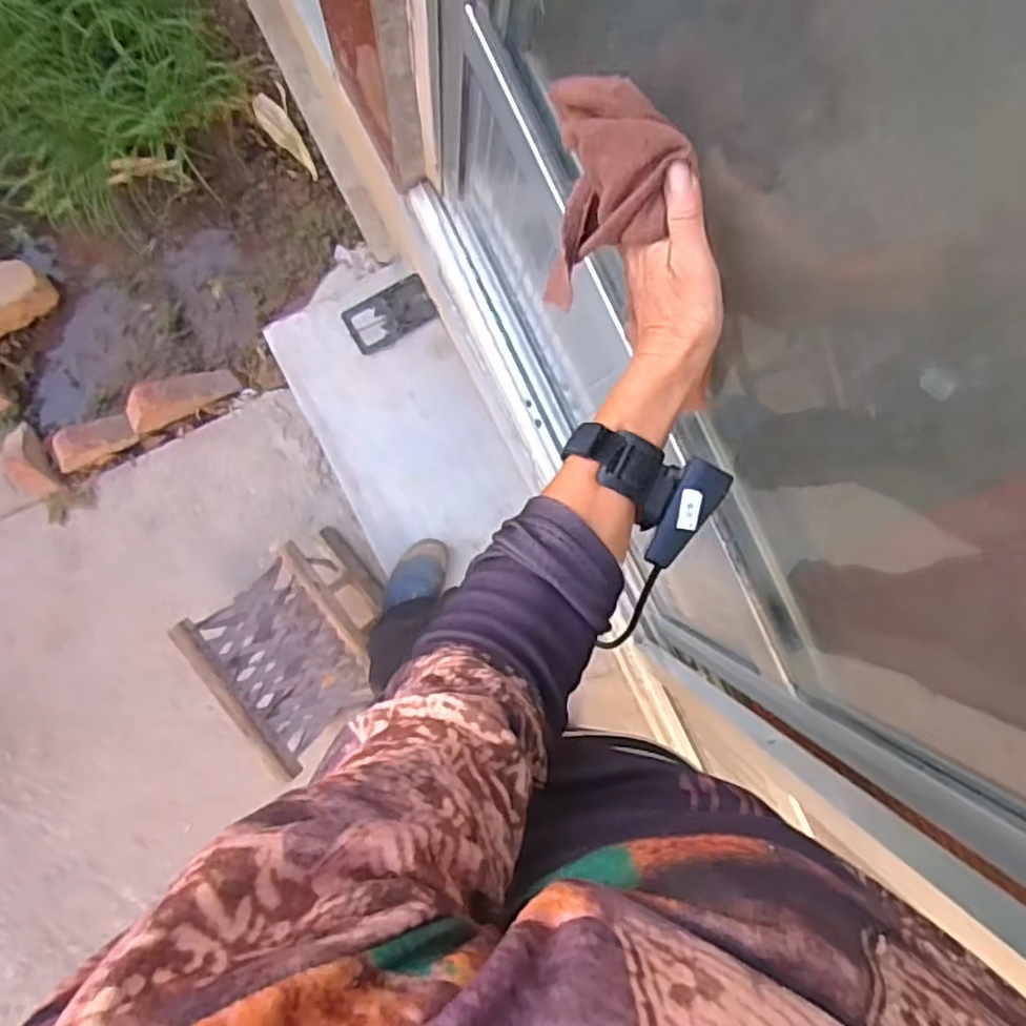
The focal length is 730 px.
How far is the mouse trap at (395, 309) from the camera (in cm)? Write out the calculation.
Edge pixels: (351, 337), (428, 293)
Physical size: about 15.9 cm
Apparent size = sqrt((428 - 351)^2 + (337 - 293)^2) = 89 px
Depth = focal length * physical size / apparent size = 730 * 15.9 / 89 = 130.4 cm
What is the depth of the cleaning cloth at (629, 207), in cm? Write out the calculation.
Edge pixels: (573, 76), (567, 309)
Physical size: about 14.3 cm
Apparent size = sqrt((573 - 567)^2 + (309 - 76)^2) = 233 px
Depth = focal length * physical size / apparent size = 730 * 14.3 / 233 = 44.8 cm
